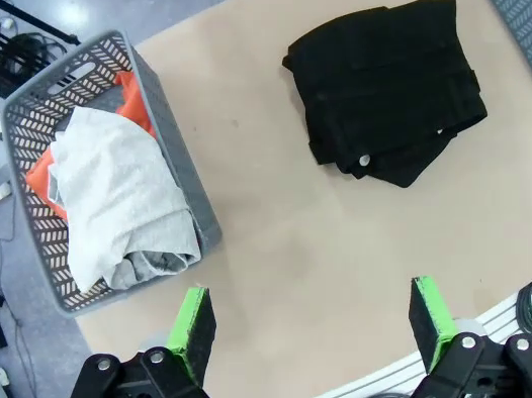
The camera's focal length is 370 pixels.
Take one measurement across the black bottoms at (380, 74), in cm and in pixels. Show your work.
Actual span ~ 24.8 cm
Endpoints: (363, 10), (411, 183)
Apparent span = sqrt((411 - 363)**2 + (183 - 10)**2) = 180 px
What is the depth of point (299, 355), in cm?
47.7
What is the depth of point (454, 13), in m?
0.430
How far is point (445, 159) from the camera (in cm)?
49.6
